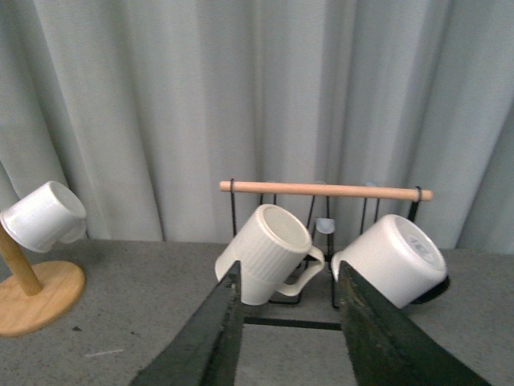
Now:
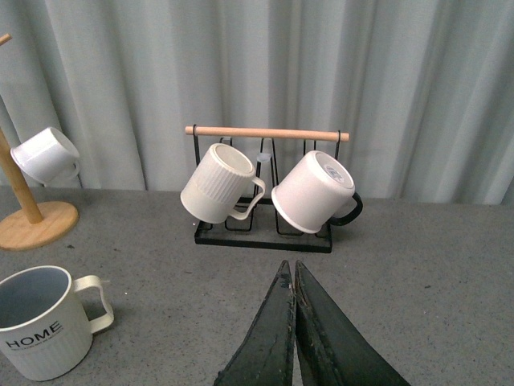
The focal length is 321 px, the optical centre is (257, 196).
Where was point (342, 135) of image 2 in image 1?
[424, 193]
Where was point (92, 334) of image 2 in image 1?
out of view
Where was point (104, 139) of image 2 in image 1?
[115, 186]
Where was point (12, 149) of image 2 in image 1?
[2, 214]
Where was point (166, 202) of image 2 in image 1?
[189, 258]
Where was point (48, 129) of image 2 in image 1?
[47, 186]
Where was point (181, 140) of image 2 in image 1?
[207, 186]
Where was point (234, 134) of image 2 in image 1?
[283, 191]
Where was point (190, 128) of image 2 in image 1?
[227, 183]
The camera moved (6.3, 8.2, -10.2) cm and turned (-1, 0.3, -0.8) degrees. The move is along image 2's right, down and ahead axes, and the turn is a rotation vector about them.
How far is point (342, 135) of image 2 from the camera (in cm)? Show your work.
In image 1: (424, 193)
Lens distortion: small
With the camera's turn undone = (424, 193) rotated by (1, -0.3, 0.8) degrees = (422, 190)
Shift in x = 422 - 342 = 80 px
Pixels from centre = 422 - 257 = 165 px
Depth = (focal length × move right - pixels from centre × move ahead) / shift = (321 × 6.3 - 165 × (-10.2)) / 80 = (2022.3 - (-1683)) / 80 = 3705.3 / 80 = 46.3 cm
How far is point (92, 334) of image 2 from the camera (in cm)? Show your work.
In image 1: out of view, so can't triangulate
Estimated depth ≈ 38.4 cm
